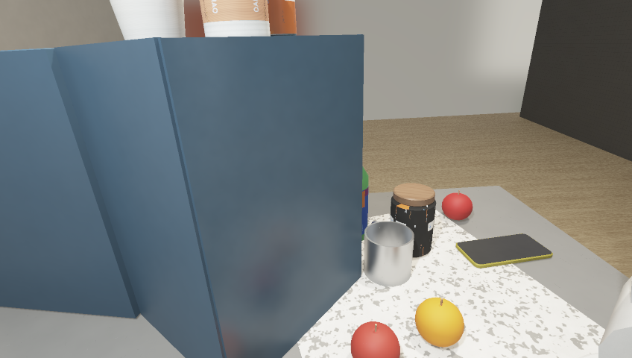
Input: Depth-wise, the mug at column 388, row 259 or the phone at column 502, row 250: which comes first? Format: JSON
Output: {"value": "mug"}
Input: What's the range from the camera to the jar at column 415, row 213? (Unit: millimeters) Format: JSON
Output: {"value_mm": 570}
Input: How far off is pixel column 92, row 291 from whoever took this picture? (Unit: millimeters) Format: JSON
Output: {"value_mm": 490}
